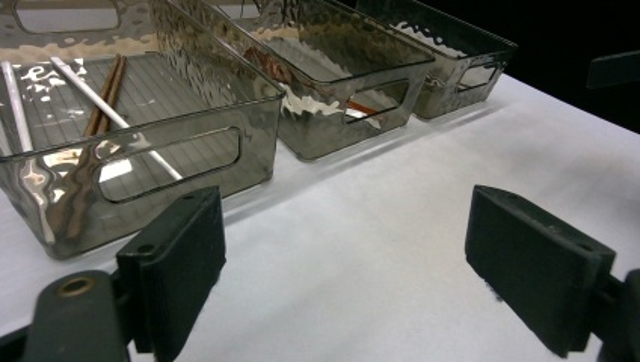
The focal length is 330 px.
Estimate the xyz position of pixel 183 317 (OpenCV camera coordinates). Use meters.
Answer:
(-0.031, 0.030, 0.073)

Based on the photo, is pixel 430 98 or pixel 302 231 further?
pixel 430 98

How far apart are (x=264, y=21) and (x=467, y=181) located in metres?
0.354

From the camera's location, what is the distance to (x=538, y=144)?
39.1 cm

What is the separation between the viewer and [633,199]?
0.337m

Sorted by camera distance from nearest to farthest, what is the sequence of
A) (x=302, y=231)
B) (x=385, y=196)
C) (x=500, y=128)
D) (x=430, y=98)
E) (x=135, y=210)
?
1. (x=135, y=210)
2. (x=302, y=231)
3. (x=385, y=196)
4. (x=430, y=98)
5. (x=500, y=128)

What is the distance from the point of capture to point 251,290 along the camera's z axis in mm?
192

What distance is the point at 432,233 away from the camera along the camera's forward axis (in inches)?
9.94

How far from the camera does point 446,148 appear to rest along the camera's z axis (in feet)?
1.137

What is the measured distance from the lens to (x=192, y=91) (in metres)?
0.339

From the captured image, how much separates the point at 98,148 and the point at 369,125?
224 millimetres

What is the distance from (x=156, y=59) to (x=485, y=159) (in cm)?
38.5

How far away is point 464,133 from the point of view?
1.243 feet

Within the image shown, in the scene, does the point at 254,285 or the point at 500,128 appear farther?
the point at 500,128

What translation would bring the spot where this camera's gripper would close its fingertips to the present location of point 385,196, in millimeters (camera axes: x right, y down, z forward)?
(45, 5, 160)

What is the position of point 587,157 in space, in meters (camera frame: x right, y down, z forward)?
(0.322, -0.029, 0.390)

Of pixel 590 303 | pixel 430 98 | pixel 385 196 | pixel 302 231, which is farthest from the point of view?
pixel 430 98

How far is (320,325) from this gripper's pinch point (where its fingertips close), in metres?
0.102

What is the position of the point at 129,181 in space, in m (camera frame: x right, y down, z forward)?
(-0.138, 0.000, 0.235)

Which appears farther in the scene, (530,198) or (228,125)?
(530,198)

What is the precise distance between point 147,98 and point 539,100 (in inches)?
21.12

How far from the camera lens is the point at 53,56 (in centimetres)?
33.3

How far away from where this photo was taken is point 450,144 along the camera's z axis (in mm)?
355

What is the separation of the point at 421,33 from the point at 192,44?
35.4cm

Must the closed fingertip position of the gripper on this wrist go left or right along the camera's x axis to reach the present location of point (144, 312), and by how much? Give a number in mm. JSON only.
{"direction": "left", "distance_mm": 45}

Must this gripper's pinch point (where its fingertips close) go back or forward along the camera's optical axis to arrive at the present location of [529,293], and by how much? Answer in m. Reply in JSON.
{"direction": "back", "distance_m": 0.039}

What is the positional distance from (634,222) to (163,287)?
0.410m
